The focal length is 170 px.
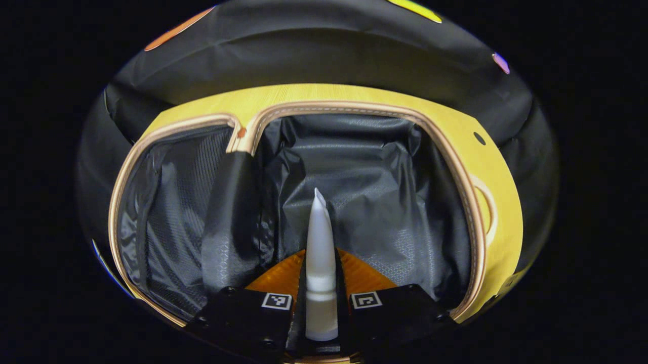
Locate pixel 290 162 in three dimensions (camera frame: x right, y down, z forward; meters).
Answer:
(-0.037, -0.028, 0.179)

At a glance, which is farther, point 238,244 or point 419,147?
point 419,147

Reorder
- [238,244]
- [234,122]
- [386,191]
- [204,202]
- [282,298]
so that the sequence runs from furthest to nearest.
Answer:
[386,191]
[234,122]
[204,202]
[238,244]
[282,298]

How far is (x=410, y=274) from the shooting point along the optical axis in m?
0.134

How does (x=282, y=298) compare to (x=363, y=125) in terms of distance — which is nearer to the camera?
(x=282, y=298)

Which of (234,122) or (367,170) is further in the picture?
(367,170)

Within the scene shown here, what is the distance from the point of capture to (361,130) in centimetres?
18.3

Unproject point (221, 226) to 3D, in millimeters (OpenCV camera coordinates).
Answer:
(-69, 33, 90)

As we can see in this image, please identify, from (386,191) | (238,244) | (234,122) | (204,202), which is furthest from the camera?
(386,191)

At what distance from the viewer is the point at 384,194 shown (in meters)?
0.176

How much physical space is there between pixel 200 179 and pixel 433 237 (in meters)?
0.264

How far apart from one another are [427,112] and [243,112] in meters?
0.399

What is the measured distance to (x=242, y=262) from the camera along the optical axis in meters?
0.092

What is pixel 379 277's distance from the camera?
0.279ft

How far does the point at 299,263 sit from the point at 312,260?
1.2 cm

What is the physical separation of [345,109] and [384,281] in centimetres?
18.8

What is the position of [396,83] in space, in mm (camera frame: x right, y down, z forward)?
(176, -273, 283)

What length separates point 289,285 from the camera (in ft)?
0.263

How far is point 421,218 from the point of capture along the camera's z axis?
0.530ft

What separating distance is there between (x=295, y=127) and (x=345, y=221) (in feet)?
0.434

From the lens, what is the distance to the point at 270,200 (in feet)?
0.484

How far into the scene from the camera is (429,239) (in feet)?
0.481

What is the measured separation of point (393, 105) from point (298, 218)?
0.188m
